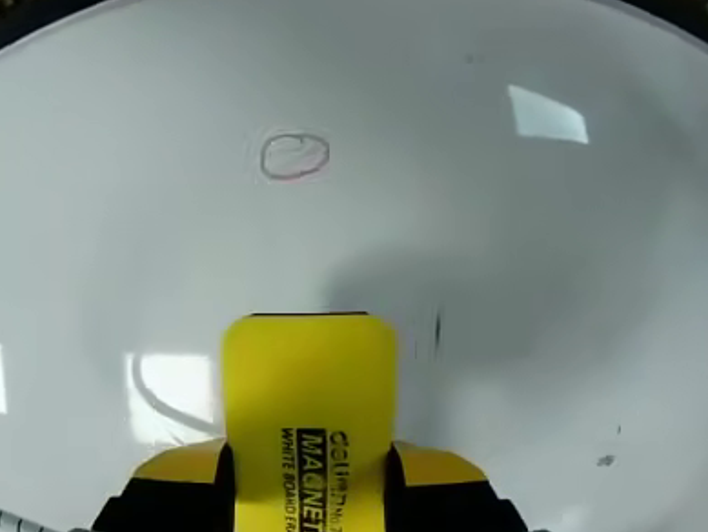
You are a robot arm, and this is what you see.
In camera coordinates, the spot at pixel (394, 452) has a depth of 9 cm.
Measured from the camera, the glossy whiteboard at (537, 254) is 18 cm away.
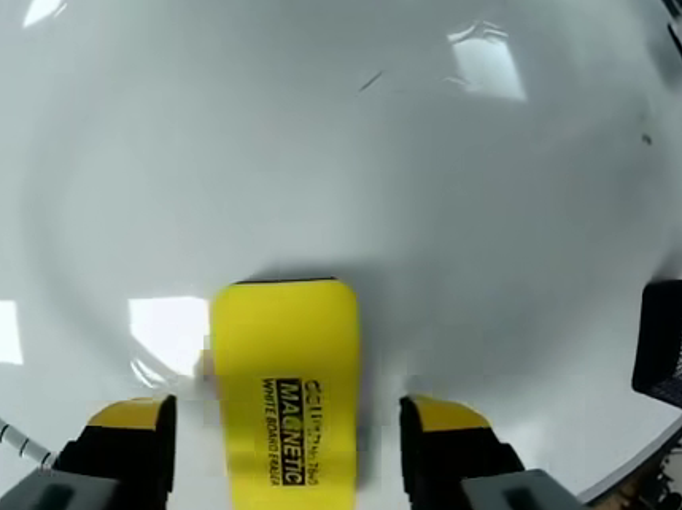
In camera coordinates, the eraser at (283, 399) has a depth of 10 cm.
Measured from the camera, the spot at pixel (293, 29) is 14 cm away.
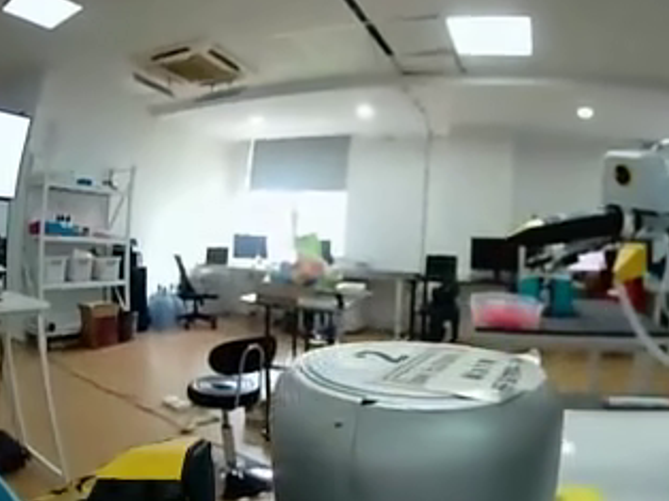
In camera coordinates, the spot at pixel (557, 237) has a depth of 45 cm.
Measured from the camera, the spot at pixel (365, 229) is 500 cm away.
